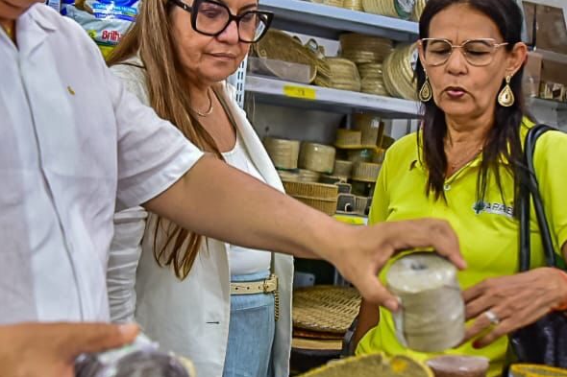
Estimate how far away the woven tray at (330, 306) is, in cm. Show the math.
Edge pixels: (292, 309), (358, 309)
Physical span ~ 24.0 cm
Span in pixels = 358 - 292 = 66 px
Focal length ~ 940 px
Distance from the camera = focal length * physical span / span in pixels = 940 * 24.0 / 66 = 341.8 cm
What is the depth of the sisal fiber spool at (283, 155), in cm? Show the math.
Edge pixels: (265, 146), (300, 146)
Physical span ~ 14.7 cm
Span in pixels = 300 - 265 = 35 px
Distance from the camera = focal length * physical span / span in pixels = 940 * 14.7 / 35 = 394.8 cm
